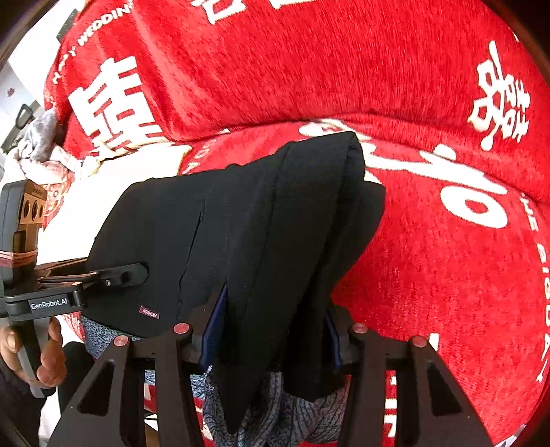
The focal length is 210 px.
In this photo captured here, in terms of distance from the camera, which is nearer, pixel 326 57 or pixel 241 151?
pixel 326 57

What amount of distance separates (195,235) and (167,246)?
31mm

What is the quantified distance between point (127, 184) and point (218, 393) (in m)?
0.476

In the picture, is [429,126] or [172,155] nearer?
[429,126]

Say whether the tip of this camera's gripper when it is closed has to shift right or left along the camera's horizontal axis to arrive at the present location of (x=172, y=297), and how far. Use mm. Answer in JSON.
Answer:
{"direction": "left", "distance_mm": 75}

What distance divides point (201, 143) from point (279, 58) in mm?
253

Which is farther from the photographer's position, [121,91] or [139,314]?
[121,91]

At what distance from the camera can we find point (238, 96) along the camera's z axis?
29.7 centimetres

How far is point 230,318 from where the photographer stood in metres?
0.107

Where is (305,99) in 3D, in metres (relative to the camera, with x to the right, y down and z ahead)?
(0.056, -0.211, 0.278)

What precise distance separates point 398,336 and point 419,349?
10.4 centimetres

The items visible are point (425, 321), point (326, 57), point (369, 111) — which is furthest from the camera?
point (369, 111)

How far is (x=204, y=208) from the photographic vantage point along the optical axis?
166mm

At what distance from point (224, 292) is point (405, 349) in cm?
9.6

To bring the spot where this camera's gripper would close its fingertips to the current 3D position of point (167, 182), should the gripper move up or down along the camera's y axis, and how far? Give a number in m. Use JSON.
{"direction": "up", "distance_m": 0.093}

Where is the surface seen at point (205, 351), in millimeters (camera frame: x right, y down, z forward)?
(-25, 45, 69)

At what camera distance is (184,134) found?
404mm

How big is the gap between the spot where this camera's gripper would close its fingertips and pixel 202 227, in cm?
7.3

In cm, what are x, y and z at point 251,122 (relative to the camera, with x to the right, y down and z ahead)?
(-3.6, -21.4, 36.6)

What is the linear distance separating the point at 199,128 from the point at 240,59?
0.188m

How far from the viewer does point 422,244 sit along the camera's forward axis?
6.73 inches

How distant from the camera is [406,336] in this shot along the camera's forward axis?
13.6 centimetres

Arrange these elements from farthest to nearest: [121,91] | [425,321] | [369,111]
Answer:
[121,91] > [369,111] > [425,321]

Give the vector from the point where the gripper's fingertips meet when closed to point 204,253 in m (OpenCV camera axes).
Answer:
(-0.049, -0.022, 0.017)

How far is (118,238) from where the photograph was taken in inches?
7.17

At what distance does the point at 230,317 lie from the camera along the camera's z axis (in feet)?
0.352

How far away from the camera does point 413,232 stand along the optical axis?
0.180 metres
